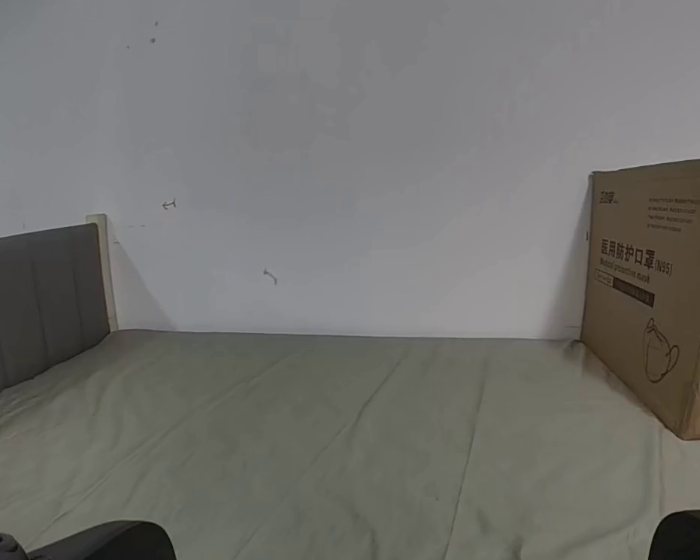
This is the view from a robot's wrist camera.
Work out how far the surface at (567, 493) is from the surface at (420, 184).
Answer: approximately 86.7 cm
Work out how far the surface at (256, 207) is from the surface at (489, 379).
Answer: approximately 79.4 cm
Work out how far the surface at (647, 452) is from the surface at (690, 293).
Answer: approximately 29.1 cm
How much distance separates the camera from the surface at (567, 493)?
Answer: approximately 47.3 cm
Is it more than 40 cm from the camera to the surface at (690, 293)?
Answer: yes
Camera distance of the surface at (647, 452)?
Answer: approximately 53.2 cm
